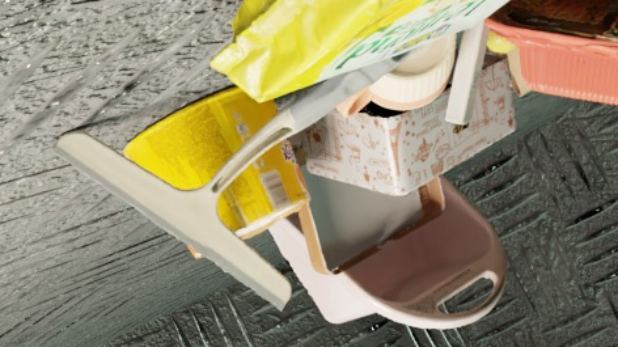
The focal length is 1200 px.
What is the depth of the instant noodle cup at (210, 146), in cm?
102.3
